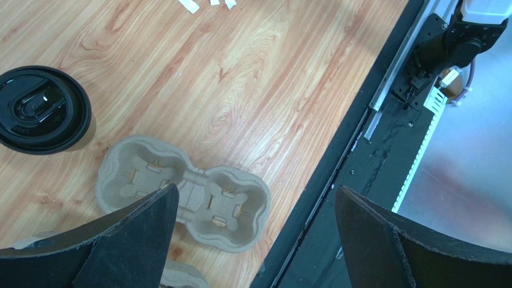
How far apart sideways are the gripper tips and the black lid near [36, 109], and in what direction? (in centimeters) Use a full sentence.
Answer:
The TCP must translate sideways to align with the black lid near [36, 109], by 21.1 centimeters to the left.
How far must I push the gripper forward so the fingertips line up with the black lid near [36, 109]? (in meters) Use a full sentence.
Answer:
Along where the gripper points, the separation between its tips and the black lid near [36, 109] is 0.124 meters.
